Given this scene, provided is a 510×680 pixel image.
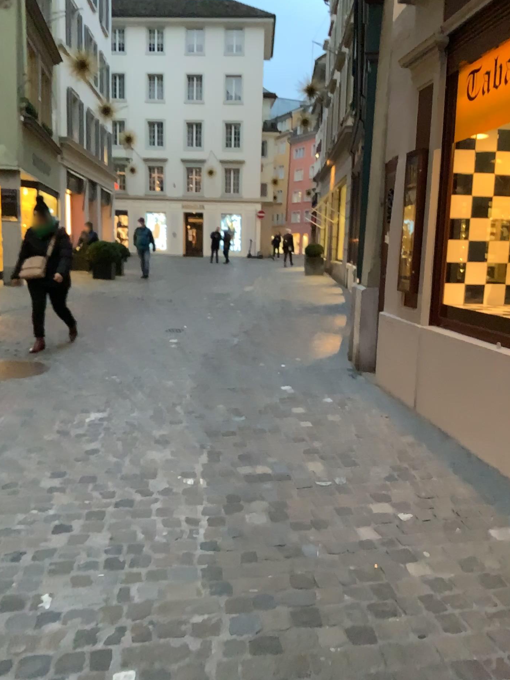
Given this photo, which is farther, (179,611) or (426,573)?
(426,573)

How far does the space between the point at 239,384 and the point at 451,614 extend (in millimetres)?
2824

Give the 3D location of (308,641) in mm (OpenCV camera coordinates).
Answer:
(167, 939, 1833)

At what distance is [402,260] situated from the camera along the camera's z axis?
4.59m

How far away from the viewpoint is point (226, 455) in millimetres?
3285

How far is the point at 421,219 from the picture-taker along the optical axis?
406 centimetres

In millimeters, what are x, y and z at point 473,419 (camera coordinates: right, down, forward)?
(1232, 449, 3303)

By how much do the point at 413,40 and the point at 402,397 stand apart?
254cm

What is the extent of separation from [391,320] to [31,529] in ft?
10.0

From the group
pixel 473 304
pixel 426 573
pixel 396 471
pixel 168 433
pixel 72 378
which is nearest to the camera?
pixel 426 573

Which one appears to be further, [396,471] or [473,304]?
[473,304]

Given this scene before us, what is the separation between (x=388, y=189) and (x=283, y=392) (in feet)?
6.08

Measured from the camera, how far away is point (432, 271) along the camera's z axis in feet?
13.0

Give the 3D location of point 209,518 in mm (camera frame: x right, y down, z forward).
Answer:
(-199, 787, 2591)

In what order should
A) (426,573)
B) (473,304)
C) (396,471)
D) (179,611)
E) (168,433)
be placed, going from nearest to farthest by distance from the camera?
1. (179,611)
2. (426,573)
3. (396,471)
4. (168,433)
5. (473,304)

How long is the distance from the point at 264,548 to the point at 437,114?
9.96 ft

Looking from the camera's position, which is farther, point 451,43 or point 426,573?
point 451,43

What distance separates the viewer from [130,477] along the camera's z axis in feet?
9.85

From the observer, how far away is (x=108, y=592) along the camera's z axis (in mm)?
2068

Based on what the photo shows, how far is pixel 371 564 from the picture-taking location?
7.32ft

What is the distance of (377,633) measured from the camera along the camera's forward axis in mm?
1869

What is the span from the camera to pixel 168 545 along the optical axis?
2.37m

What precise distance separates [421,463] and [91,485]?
172cm
